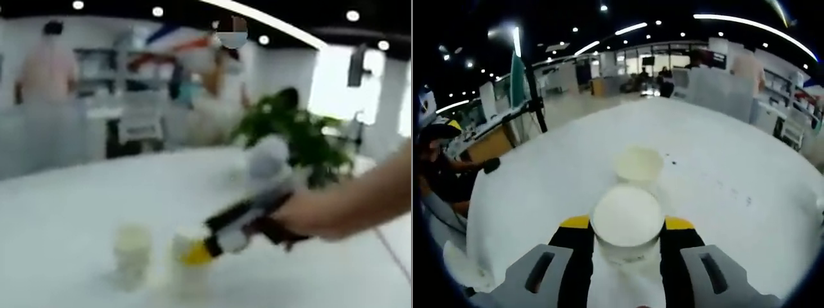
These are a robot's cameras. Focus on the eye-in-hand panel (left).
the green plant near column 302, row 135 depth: 0.72 m
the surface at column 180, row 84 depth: 4.65 m
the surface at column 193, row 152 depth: 1.33 m
